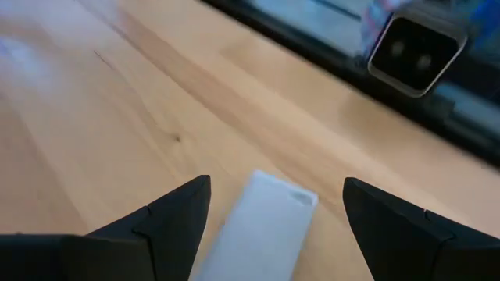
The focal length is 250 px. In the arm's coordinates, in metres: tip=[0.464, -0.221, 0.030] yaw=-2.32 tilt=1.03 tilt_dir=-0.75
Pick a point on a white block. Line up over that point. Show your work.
White block: at (258, 229)
Spot straight below the gripper: (273, 199)
Error right in the picture ≈ -0.007 m
Error up in the picture ≈ -0.015 m
Picture right, in the arm's axes = (cos(yaw), sin(yaw)) = (cos(-2.32), sin(-2.32)) = (-0.681, -0.732)
Picture up, in the arm's axes = (-sin(yaw), cos(yaw)) = (0.732, -0.681)
Move = error right × picture right + error up × picture up = -0.007 × (-0.681, -0.732) + (-0.015) × (0.732, -0.681) = (-0.006, 0.015) m
New position = tip + move = (0.464, -0.221) + (-0.006, 0.015) = (0.458, -0.206) m
Distance to move = √((-0.006)² + 0.015²) = 0.016 m
Lined up before moving (within 0.02 m)? 0.016 < 0.02, so yes
